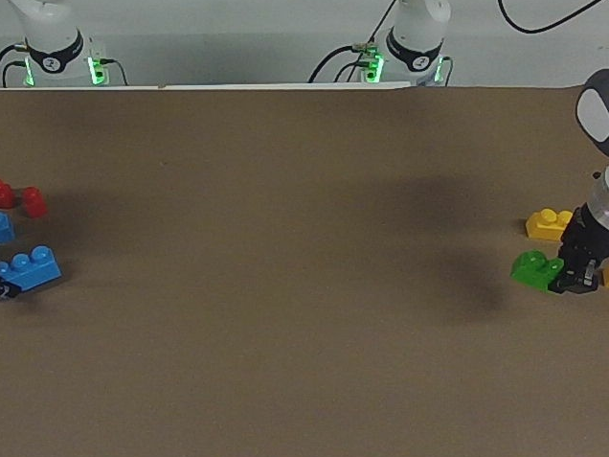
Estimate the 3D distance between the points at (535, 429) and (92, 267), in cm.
72.6
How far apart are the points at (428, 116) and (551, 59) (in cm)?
113.7
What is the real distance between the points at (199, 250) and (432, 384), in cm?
42.8
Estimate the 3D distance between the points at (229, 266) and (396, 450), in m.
0.380
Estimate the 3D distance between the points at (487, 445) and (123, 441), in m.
0.519
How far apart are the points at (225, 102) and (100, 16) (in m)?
0.820
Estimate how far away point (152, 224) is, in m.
1.046
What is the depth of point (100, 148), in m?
1.145
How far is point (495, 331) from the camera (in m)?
0.936
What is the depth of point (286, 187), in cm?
110.1
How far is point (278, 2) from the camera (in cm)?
181.3
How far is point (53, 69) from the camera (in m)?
1.291
